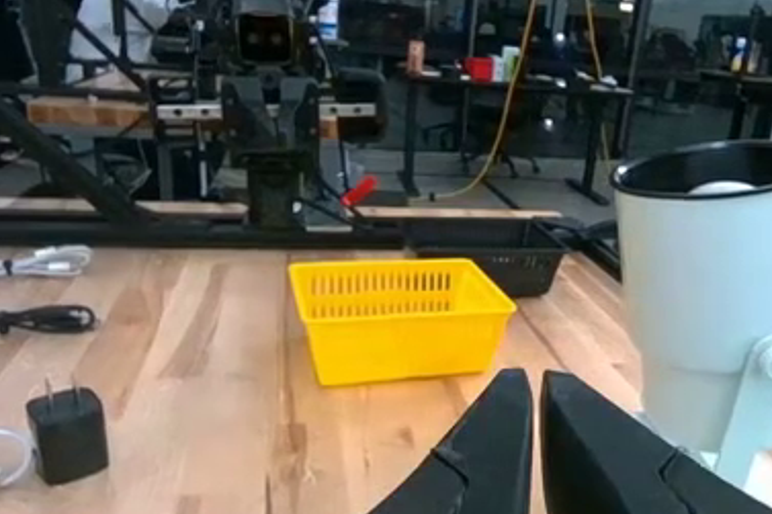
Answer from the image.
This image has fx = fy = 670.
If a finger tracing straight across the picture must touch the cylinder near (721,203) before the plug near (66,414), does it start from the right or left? right
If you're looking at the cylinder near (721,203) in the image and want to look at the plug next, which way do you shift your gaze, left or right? left
